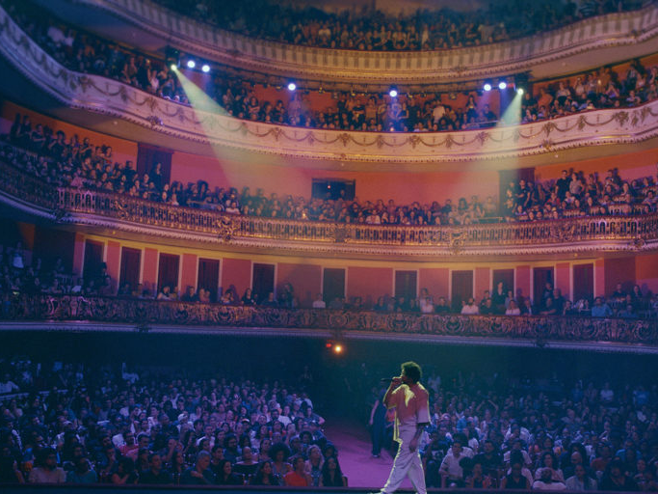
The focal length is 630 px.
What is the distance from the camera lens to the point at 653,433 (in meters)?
12.6

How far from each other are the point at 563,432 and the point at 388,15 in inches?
794

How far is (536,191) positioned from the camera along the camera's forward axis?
75.3 ft

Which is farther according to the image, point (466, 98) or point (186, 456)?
point (466, 98)

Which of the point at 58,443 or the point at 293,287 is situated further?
the point at 293,287

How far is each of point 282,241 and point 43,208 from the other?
8.50 m

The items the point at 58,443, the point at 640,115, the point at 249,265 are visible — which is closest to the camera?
the point at 58,443

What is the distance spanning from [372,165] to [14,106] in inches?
513

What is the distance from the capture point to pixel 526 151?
23127 millimetres

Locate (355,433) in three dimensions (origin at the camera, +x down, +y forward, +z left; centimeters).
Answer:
(558, 1893, -81)

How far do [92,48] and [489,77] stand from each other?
14.8 metres

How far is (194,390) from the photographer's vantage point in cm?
1694

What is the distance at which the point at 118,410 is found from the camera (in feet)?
46.9

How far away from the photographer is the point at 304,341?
23.5 m

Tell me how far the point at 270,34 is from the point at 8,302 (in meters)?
15.4

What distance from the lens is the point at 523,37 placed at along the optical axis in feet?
77.3

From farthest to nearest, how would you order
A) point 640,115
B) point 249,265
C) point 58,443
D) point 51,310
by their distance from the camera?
1. point 249,265
2. point 640,115
3. point 51,310
4. point 58,443

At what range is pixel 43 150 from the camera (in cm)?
1859

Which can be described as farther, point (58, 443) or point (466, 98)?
point (466, 98)

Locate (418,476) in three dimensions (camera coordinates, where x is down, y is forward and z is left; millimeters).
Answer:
(2485, 6863, -973)

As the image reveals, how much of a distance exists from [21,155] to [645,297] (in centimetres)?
1888

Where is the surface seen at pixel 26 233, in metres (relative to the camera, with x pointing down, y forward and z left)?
(-0.41, 18.69, 8.90)

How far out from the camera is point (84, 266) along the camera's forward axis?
67.5 ft
